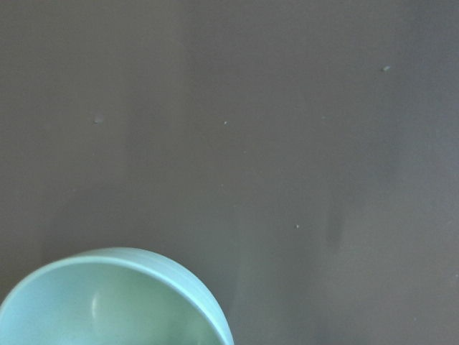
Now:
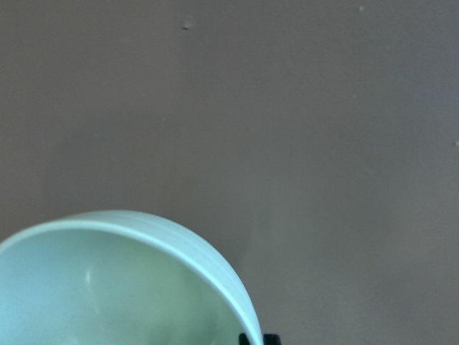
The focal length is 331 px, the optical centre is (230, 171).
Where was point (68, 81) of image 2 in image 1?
out of view
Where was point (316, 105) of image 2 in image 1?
[195, 188]
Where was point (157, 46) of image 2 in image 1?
[73, 133]
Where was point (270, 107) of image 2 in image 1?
[160, 187]
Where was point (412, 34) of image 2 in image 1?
[261, 143]
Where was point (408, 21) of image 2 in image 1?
[258, 133]
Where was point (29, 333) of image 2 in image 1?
out of view
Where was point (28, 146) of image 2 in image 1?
out of view
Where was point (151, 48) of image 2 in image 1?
[68, 135]
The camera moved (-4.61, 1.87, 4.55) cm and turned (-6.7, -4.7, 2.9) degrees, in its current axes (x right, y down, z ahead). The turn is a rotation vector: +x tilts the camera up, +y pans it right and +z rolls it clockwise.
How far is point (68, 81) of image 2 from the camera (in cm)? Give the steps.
Match in image 1: out of view, so can't triangulate
Estimated depth ≈ 17.9 cm
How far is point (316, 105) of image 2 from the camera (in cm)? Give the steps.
Match in image 1: (195, 188)
Lens distortion: small
Corrected for the turn = (195, 188) rotated by (6.7, 4.7, -2.9) degrees = (222, 150)
Disparity in x = 222 - 316 = -94 px
Pixels from centre = 222 - 230 = -8 px
Depth = (focal length × move right - pixels from centre × move ahead) / disparity = (331 × (-4.61) - (-8) × 4.55) / (-94) = (-1525.91 - (-36.4)) / (-94) = -1489.51 / (-94) = 15.8 cm
